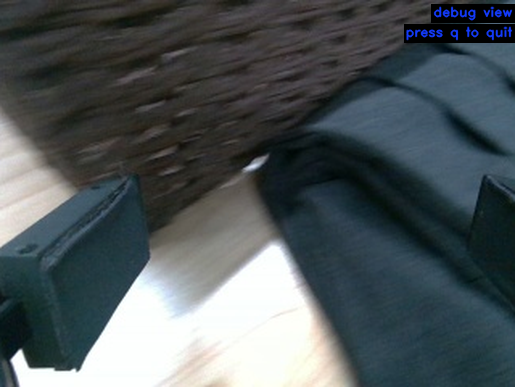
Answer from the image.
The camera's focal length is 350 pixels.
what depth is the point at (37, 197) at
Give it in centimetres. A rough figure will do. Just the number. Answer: 16
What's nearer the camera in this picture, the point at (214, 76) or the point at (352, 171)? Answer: point at (214, 76)
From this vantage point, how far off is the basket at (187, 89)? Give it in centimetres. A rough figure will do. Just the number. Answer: 11
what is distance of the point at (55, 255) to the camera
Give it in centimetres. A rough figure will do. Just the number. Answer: 6
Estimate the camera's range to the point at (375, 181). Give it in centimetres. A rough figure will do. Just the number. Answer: 16
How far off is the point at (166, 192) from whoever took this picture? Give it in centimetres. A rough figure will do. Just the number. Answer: 14
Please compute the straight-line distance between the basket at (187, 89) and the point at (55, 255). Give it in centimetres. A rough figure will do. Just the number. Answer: 7
